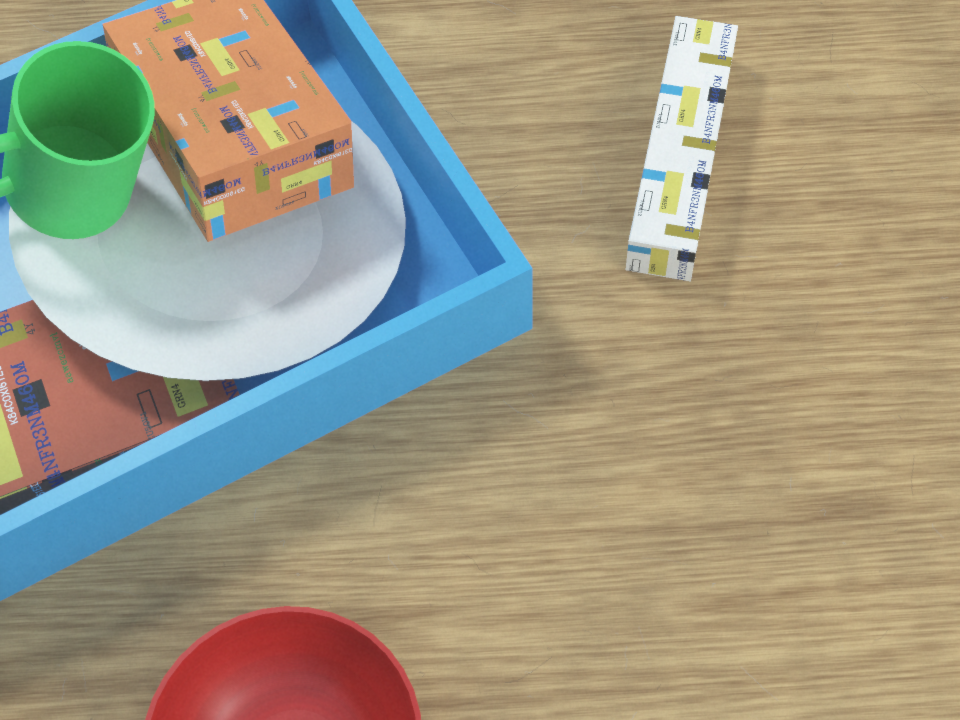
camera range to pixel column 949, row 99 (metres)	1.06
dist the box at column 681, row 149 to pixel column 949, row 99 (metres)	0.20
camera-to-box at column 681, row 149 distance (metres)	1.01
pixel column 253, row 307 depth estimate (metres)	0.97
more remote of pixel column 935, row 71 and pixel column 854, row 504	pixel column 935, row 71
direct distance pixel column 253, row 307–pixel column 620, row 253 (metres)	0.24
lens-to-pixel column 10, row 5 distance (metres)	1.12
